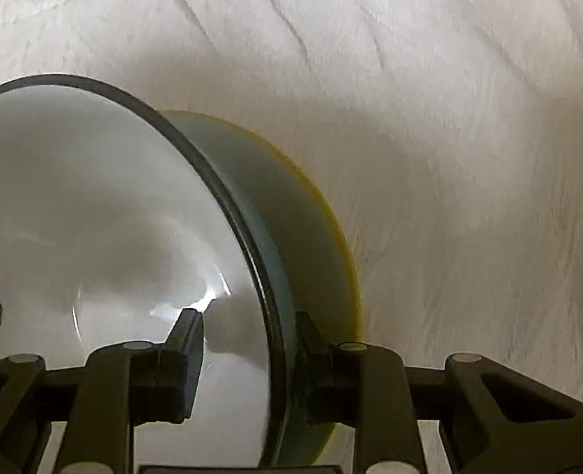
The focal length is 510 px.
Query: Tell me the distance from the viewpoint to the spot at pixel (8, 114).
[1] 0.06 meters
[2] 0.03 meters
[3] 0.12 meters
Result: 3
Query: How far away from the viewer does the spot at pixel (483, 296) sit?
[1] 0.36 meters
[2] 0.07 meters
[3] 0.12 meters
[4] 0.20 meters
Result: 4
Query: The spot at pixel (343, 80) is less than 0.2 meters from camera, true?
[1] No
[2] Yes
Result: 1
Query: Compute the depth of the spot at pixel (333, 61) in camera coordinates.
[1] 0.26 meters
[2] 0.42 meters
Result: 1
